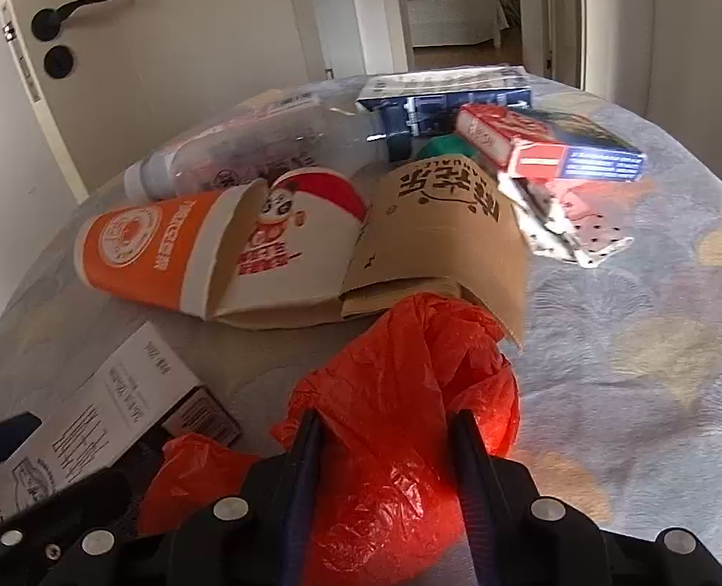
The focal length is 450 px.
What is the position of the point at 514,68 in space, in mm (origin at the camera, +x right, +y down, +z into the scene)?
(119, -181, 312)

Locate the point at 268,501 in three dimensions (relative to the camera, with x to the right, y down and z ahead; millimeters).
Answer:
(-19, 40, 80)

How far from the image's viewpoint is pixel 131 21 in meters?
0.575

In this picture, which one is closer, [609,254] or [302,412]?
[302,412]

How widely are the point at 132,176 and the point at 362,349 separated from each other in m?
0.293

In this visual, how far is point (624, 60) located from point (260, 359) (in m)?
1.196

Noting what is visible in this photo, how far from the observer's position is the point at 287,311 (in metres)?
0.207

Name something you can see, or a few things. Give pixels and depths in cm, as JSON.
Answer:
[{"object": "round worktop", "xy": [646, 369], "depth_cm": 15.5}, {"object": "brown paper sleeve", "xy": [443, 237], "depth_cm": 16.8}, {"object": "crumpled orange plastic bag", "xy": [392, 426], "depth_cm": 10.8}]

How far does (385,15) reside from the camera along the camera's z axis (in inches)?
81.02

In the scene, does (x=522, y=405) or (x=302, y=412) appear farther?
(x=522, y=405)

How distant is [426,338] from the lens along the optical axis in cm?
12.5

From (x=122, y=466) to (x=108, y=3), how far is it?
2.359ft

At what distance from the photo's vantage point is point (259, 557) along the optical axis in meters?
0.067

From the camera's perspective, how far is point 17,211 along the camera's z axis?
0.579m

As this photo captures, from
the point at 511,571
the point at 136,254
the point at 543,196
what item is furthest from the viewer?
the point at 136,254

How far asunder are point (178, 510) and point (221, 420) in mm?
60

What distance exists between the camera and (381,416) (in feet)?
0.361

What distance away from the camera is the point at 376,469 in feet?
0.336
